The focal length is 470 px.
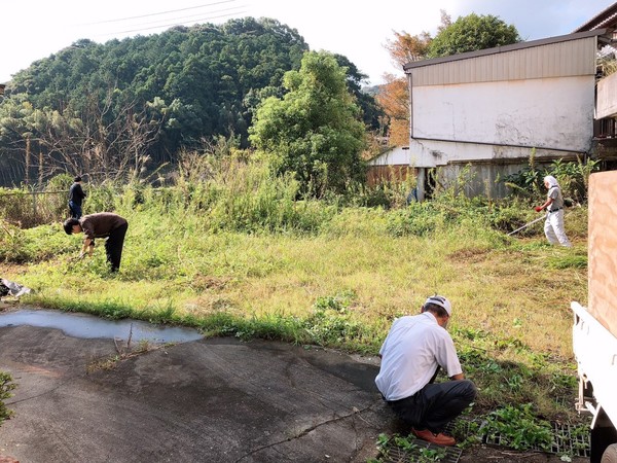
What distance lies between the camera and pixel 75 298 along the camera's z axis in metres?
6.92

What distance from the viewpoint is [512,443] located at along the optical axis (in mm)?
3191

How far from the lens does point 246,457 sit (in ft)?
10.4

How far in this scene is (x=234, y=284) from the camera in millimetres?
7457

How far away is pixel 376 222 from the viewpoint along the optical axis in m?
11.0

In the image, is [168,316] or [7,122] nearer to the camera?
[168,316]

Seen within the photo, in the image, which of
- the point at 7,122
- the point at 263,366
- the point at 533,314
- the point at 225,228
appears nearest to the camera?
the point at 263,366

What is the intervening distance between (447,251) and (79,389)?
6726 millimetres

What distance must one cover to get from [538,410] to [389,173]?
15.5 m

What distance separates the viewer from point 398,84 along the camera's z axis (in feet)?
99.9

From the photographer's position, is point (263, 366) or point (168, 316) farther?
point (168, 316)

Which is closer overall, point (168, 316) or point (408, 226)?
point (168, 316)

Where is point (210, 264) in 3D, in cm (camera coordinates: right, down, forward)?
(-177, 60, 846)

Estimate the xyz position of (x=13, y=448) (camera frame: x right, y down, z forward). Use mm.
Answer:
(-2070, 1521, 3295)

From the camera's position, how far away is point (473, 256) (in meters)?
8.66

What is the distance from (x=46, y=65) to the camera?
32.4 metres

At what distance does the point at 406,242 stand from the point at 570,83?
8358 millimetres

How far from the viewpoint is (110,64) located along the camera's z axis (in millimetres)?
33188

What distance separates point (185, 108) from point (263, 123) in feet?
57.4

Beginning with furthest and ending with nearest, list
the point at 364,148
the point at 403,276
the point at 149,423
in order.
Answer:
the point at 364,148, the point at 403,276, the point at 149,423

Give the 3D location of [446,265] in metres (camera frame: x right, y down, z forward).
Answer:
(2.34, 0.58, 7.95)

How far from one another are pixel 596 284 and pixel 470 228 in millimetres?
8294

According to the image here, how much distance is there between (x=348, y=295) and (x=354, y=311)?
0.61m
